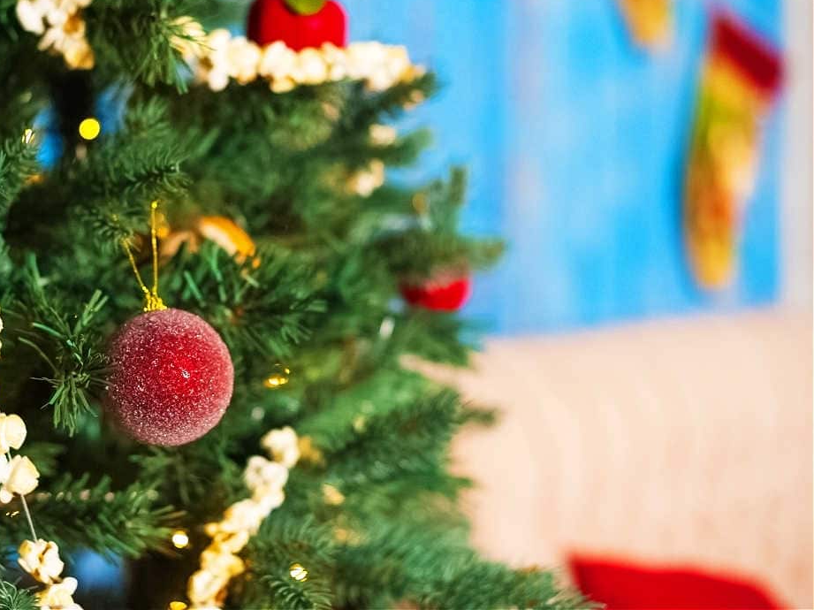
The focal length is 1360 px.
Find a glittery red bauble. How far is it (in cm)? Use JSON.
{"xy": [168, 377], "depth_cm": 58.9}
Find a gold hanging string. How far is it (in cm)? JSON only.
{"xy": [152, 290], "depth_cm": 64.4}
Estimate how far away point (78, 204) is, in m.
0.655
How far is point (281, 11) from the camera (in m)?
0.714
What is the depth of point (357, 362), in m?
0.830
